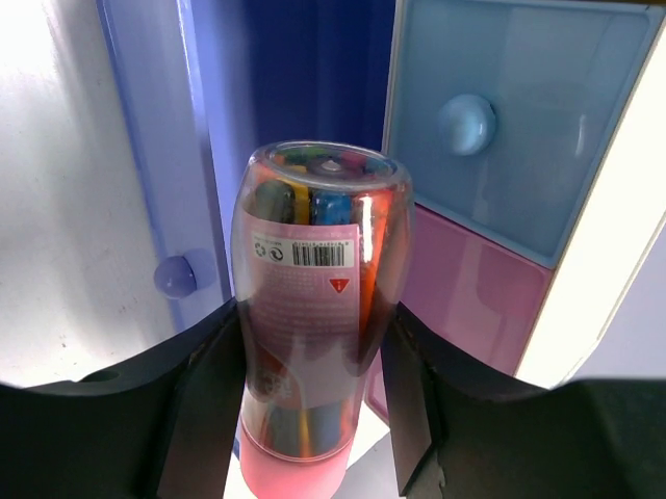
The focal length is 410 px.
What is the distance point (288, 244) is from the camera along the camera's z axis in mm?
96

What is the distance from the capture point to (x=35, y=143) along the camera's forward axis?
155mm

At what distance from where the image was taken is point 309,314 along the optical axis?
0.10m

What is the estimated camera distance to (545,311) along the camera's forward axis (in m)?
0.14

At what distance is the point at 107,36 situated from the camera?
0.15 m

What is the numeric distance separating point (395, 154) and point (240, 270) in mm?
87

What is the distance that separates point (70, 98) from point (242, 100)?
0.248ft

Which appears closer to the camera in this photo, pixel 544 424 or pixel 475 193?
pixel 544 424

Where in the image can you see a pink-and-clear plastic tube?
(318, 280)

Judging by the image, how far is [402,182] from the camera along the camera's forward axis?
0.10 metres

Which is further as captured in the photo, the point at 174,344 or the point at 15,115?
the point at 15,115

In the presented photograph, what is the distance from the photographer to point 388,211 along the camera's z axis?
100mm

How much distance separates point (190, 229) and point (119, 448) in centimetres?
11.4

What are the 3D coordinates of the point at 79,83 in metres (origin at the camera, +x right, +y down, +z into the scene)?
(-0.098, -0.067, 0.156)

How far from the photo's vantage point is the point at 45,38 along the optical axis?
0.471 ft

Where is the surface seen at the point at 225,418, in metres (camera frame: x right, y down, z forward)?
(-0.030, 0.045, 0.111)

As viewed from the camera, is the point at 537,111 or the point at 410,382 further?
the point at 537,111

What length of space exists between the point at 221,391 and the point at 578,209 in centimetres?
11.4
